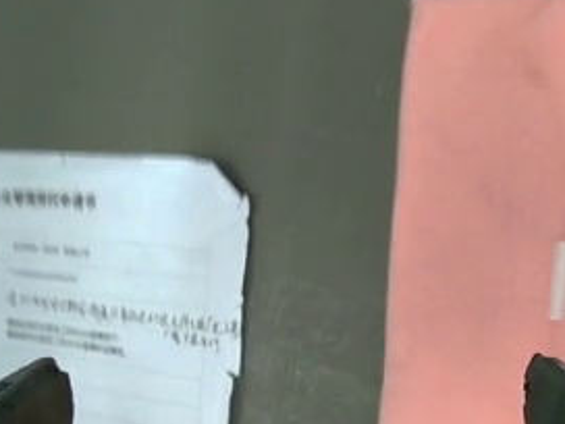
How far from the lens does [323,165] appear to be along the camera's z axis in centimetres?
29.5

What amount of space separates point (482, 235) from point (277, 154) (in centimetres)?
8.5

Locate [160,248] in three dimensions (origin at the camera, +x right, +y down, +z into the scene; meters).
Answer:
(-0.048, 0.015, 0.326)

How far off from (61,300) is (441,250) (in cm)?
17.0

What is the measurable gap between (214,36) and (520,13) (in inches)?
4.66

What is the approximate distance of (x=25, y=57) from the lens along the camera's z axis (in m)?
0.364

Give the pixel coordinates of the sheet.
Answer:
[69, 364]

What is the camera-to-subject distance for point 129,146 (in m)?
0.336

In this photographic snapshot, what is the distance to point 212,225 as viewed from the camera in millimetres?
315

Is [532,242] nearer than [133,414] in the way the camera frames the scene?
Yes

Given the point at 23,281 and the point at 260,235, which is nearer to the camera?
the point at 260,235

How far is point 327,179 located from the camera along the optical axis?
294mm

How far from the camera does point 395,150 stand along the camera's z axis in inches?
11.07

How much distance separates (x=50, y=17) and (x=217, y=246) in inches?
5.12

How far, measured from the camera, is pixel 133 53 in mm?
337

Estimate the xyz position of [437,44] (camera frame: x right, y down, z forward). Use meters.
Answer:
(0.051, -0.055, 0.270)

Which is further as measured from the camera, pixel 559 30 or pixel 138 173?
pixel 138 173

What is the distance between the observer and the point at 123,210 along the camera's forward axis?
1.099ft
